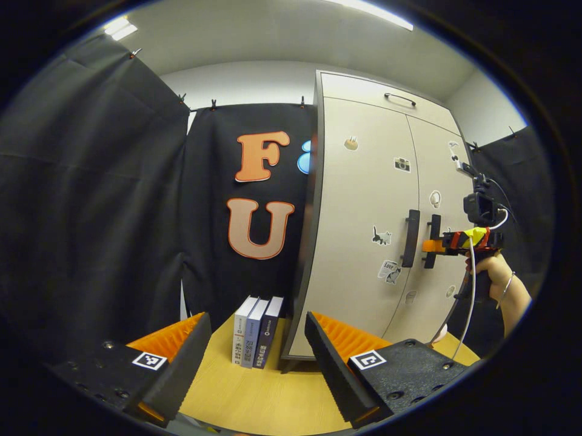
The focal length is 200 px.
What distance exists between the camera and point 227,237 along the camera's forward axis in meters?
0.99

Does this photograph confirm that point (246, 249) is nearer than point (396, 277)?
No

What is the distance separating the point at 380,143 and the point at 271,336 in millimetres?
660

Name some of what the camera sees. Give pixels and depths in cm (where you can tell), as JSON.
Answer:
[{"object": "wooden table", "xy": [260, 393]}, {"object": "beige double-door shoe cabinet", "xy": [363, 199], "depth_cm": 42.1}, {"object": "small drawer handle", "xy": [399, 99]}]

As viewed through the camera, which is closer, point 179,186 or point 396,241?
point 396,241

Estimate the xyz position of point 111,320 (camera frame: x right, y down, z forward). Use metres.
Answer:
(-0.661, 0.457, 0.389)

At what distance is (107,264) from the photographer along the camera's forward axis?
0.44 m

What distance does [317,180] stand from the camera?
42.7cm

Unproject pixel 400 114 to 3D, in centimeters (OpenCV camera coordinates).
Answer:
(34.3, -34.2, 43.1)

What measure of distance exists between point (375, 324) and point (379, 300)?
0.09m

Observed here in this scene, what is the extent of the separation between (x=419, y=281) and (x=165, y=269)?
42.94 inches

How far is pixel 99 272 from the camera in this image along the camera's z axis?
0.39 meters

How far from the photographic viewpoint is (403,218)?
416mm

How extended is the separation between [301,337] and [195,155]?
111.9 cm

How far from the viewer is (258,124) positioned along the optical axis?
982mm

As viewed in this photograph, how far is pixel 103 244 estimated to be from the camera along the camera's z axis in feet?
1.43

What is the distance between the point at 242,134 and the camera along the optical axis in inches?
38.43

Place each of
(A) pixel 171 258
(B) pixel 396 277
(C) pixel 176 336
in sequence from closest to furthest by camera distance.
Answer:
(C) pixel 176 336, (B) pixel 396 277, (A) pixel 171 258
